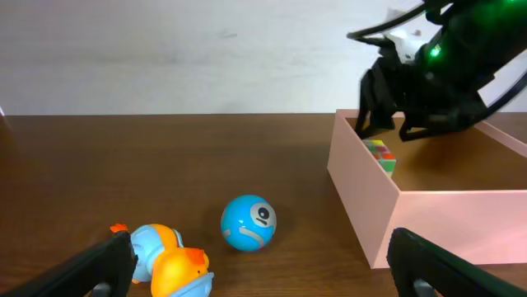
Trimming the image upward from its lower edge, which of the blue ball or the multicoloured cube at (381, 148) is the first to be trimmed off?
the blue ball
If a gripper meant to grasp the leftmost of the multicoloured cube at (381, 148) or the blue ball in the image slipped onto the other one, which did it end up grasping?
the multicoloured cube
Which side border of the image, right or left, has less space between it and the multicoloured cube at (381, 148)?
right
